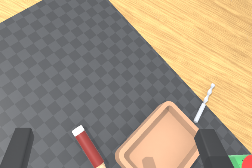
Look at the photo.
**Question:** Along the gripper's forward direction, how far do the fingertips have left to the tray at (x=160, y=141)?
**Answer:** 4.7 in.

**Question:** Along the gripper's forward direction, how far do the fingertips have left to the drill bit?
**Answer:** 7.2 in.

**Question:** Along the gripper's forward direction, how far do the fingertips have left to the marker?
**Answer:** 3.6 in.

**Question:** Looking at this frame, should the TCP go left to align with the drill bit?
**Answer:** No.

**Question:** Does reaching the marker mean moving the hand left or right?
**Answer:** Left.

